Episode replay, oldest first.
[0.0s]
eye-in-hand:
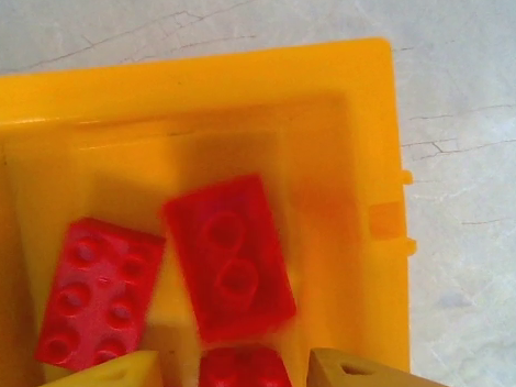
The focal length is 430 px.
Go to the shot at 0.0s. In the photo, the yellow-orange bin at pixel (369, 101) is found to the right of the gripper.
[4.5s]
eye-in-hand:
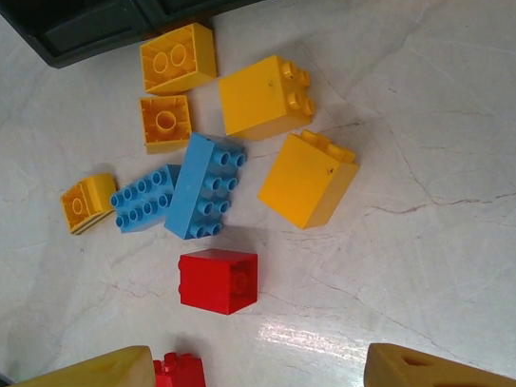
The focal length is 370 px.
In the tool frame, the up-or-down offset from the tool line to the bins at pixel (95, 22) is eight centimetres up.
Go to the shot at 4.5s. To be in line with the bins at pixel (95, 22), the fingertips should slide eleven centimetres to the left.
